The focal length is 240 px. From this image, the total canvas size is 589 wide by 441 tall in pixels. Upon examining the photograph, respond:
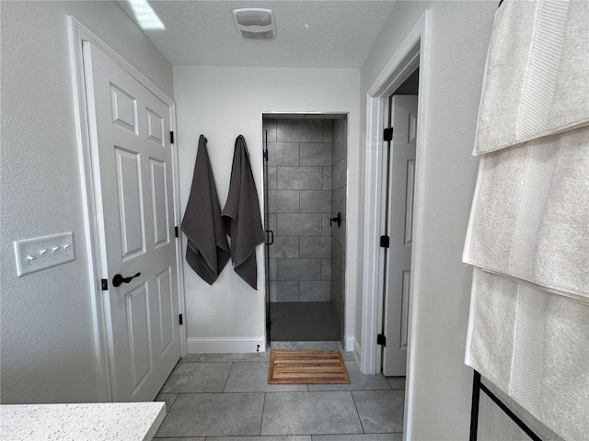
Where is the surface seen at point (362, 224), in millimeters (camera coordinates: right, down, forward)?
(532, 33, 1894)

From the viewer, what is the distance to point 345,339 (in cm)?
214

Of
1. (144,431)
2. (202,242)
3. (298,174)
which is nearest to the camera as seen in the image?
(144,431)

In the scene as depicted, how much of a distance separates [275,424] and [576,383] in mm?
1513

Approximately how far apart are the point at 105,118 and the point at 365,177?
1576mm

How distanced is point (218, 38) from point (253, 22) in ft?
0.96

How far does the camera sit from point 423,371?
1.04 metres

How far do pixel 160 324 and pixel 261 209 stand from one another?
1.12 metres

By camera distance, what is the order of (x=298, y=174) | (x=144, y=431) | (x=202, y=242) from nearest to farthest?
1. (x=144, y=431)
2. (x=202, y=242)
3. (x=298, y=174)

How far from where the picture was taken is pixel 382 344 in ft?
6.01

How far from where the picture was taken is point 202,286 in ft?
6.79

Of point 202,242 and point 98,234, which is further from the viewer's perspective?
point 202,242

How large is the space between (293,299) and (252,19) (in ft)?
9.21

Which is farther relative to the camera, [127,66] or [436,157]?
[127,66]

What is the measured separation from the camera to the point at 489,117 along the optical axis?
554 millimetres

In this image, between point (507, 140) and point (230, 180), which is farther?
point (230, 180)

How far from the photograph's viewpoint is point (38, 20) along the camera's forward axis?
89cm

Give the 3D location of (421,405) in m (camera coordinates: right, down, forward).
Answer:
(0.56, 0.82, 1.06)

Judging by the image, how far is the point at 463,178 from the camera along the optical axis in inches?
31.0

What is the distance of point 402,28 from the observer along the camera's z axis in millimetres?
1212

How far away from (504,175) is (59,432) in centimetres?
103

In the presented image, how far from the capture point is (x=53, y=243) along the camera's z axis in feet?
3.08

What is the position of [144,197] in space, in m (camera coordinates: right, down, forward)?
(-0.95, -0.14, 1.51)
